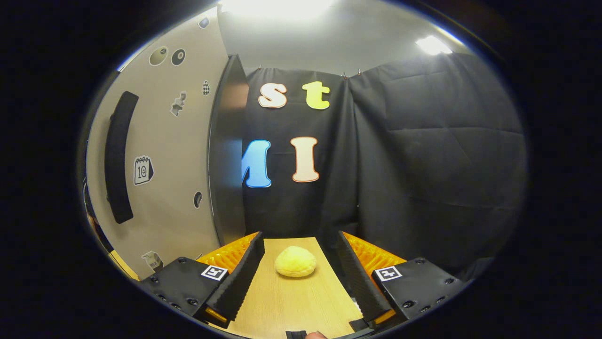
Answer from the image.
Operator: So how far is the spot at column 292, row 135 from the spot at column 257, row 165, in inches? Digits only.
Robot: 11.8
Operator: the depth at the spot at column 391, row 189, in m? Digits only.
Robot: 0.651
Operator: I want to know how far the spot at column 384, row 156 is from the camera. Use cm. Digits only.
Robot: 69.2
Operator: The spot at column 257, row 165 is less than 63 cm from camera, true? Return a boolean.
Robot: False
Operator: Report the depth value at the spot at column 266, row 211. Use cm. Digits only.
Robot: 86.9
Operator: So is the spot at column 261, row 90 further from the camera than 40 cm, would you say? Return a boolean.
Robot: True
